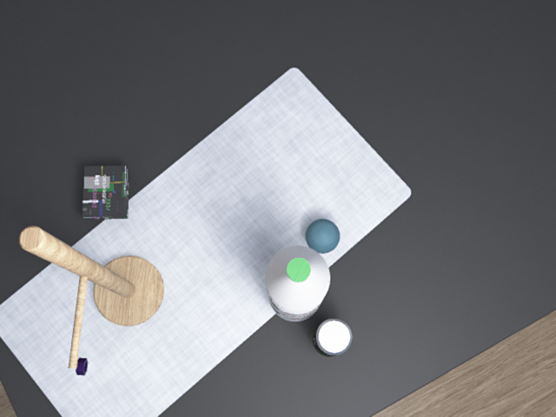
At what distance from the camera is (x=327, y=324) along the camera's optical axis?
3.605ft

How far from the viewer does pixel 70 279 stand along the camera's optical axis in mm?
1249

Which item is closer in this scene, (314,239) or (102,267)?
(102,267)

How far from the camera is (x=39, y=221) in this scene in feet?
4.172

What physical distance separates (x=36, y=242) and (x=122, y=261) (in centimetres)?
48.8

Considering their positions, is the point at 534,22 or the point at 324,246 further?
the point at 534,22

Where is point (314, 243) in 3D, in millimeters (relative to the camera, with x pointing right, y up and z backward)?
(59, -57, -1212)

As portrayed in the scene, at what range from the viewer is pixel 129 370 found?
3.991ft

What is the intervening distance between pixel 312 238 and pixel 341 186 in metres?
0.124

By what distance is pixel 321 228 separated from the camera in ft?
3.964

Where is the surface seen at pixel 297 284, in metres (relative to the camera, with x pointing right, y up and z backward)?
(0.025, -0.098, -0.959)

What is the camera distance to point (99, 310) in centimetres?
122.5

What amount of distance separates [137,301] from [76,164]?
0.265m

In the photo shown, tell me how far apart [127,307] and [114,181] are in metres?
0.213

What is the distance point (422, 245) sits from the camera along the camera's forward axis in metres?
1.259

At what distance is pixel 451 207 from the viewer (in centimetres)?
127.3
